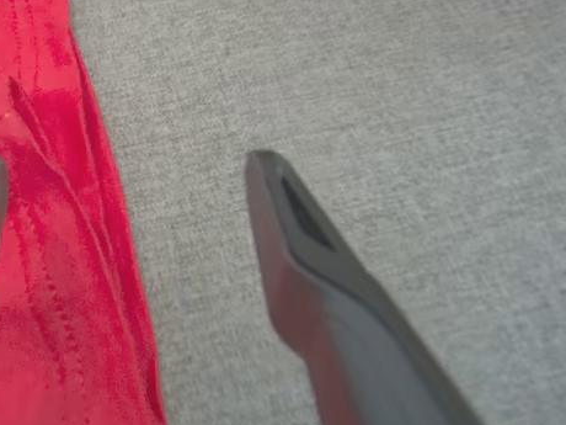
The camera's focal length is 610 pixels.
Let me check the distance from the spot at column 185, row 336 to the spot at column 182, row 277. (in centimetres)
1.2cm
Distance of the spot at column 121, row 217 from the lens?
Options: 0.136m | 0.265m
0.136m
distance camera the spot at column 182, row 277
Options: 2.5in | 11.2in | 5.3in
5.3in
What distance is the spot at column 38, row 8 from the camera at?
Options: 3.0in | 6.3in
6.3in
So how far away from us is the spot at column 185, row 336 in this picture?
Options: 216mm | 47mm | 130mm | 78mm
130mm
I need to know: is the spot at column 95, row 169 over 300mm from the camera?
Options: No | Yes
No
